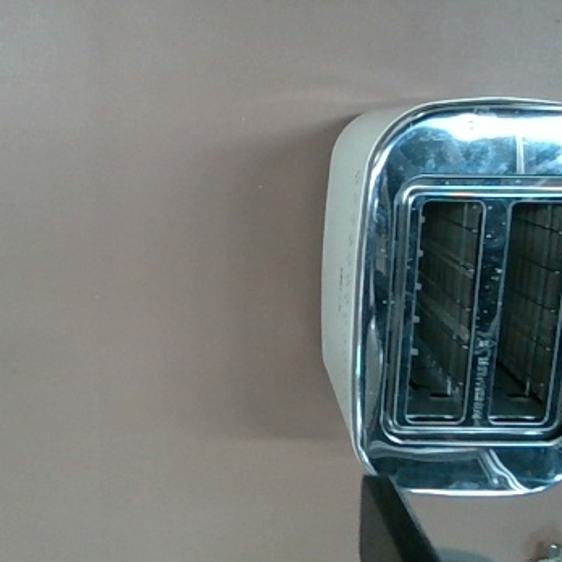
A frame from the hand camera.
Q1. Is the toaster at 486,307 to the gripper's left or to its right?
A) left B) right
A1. B

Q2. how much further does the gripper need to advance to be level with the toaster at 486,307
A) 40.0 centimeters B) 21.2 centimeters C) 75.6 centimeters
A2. B

